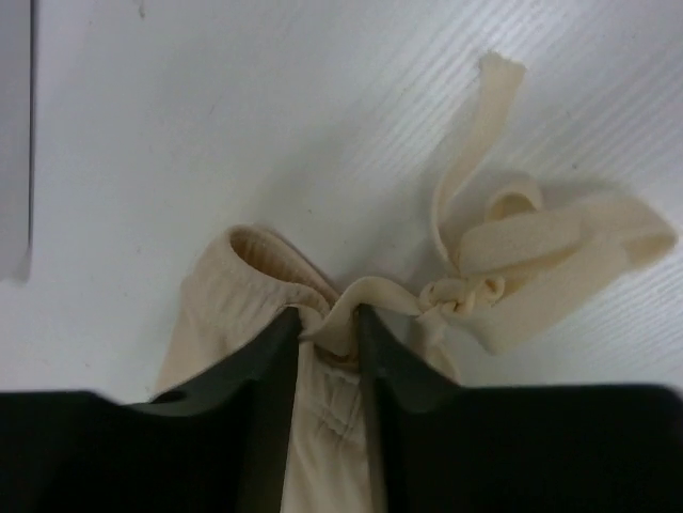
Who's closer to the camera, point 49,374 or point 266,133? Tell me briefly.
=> Point 266,133 is closest.
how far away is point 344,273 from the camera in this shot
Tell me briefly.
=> It's roughly 16.0 centimetres from the lens.
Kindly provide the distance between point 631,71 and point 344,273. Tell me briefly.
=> Looks like 10.7 centimetres.
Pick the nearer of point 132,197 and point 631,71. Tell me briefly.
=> Looks like point 631,71.
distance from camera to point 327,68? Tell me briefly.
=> Point 327,68 sits about 13.9 centimetres away.
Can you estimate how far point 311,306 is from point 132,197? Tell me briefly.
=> Somewhere around 9.4 centimetres.
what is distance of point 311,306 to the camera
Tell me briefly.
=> I'd say 15.6 centimetres.
